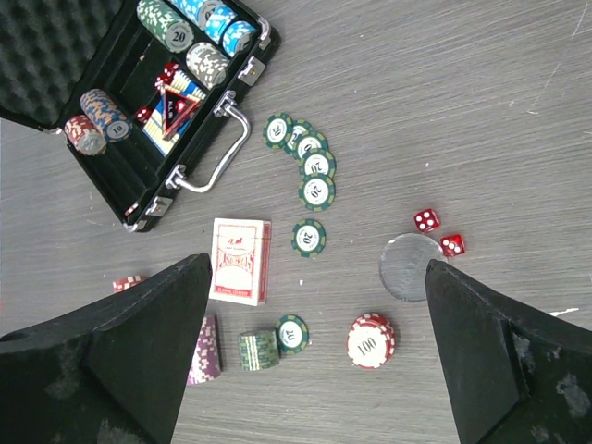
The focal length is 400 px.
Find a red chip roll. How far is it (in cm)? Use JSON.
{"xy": [82, 133], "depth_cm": 52.6}
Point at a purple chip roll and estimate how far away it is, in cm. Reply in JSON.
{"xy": [204, 367], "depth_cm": 43.1}
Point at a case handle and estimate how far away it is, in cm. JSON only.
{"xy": [178, 182], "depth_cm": 46.4}
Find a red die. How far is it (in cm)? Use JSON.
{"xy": [425, 219], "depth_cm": 35.1}
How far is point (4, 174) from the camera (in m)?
0.688
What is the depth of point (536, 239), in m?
0.328
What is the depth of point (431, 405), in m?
0.356
